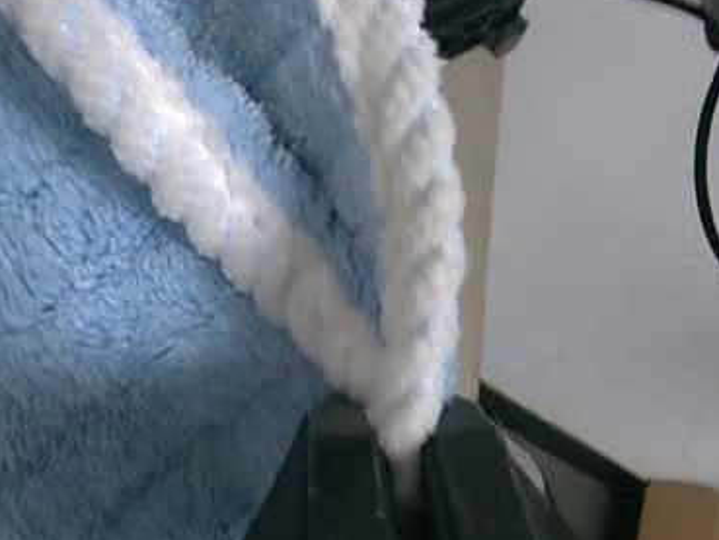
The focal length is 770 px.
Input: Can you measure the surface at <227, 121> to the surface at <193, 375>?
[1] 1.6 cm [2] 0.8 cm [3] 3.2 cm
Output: 3
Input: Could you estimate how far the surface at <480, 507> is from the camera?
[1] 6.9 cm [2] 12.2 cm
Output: 1
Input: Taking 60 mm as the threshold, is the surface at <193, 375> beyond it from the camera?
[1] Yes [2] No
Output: 1
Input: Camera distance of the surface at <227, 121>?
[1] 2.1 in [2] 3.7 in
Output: 2
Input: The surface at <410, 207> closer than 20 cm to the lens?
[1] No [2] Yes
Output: 2
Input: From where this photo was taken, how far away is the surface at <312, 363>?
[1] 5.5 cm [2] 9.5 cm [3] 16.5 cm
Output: 2
